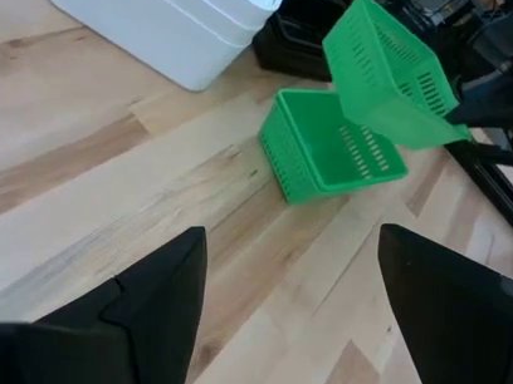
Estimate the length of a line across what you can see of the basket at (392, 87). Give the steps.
Physical span ~ 15.5 cm
Edges: (330, 32), (455, 139)
Span in pixels = sqrt((455 - 330)**2 + (139 - 32)**2) = 165 px
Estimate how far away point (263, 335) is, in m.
0.337
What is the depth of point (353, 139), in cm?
50.0
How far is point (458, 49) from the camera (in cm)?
61.1
